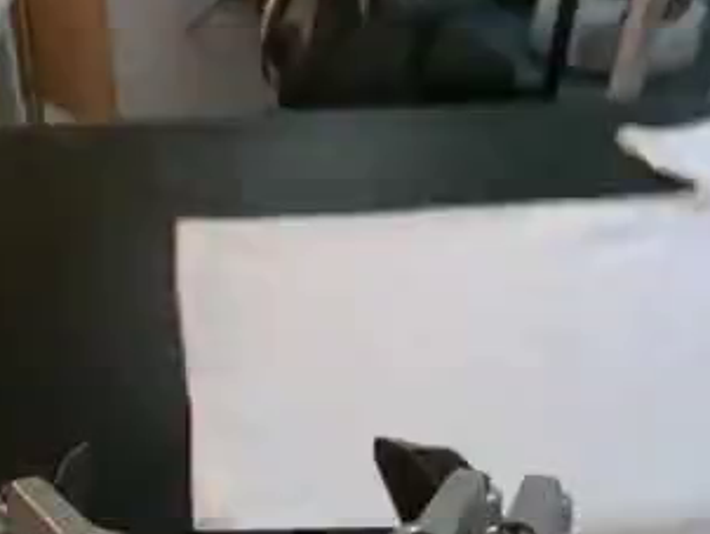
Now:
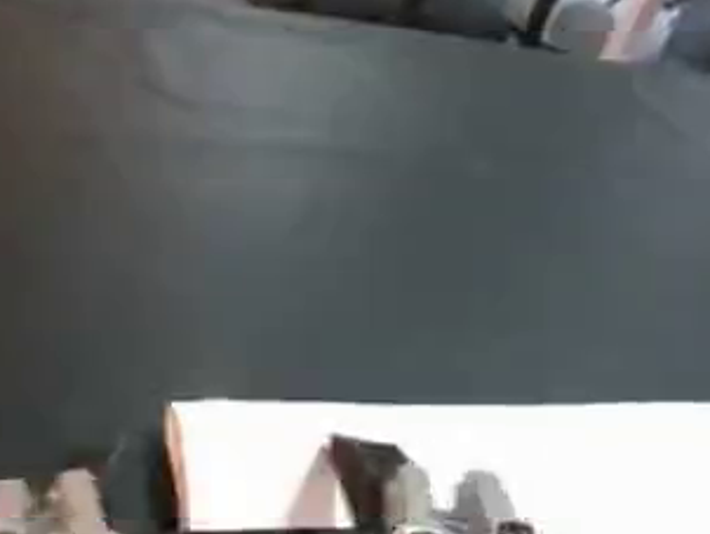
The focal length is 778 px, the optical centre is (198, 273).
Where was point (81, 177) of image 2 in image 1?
[111, 261]
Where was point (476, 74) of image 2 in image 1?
[404, 136]
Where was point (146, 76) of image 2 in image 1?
[153, 184]
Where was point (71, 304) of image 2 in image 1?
[109, 340]
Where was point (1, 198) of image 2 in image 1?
[60, 282]
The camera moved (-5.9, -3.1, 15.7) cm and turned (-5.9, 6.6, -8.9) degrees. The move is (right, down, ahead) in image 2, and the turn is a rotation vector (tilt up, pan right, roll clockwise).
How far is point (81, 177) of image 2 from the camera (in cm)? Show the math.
In image 1: (111, 261)
Lens distortion: small
With the camera's turn undone = (111, 261) rotated by (5.9, -6.6, 8.9) degrees = (27, 159)
Disparity in x = 27 − 81 = -54 px
Pixels from centre = 27 − 198 = -171 px
Depth = (focal length × move right − pixels from centre × move ahead) ÷ disparity = (778 × (-5.9) − (-171) × 15.7) ÷ (-54) = (-4590.2 − (-2684.7)) ÷ (-54) = -1905.5 ÷ (-54) = 35.3 cm
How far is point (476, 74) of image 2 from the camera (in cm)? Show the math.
In image 1: (404, 136)
Lens distortion: small
With the camera's turn undone = (404, 136) rotated by (5.9, -6.6, 8.9) degrees = (339, 83)
Disparity in x = 339 − 476 = -137 px
Pixels from centre = 339 − 198 = 141 px
Depth = (focal length × move right − pixels from centre × move ahead) ÷ disparity = (778 × (-5.9) − 141 × 15.7) ÷ (-137) = (-4590.2 − 2213.7) ÷ (-137) = -6803.9 ÷ (-137) = 49.7 cm
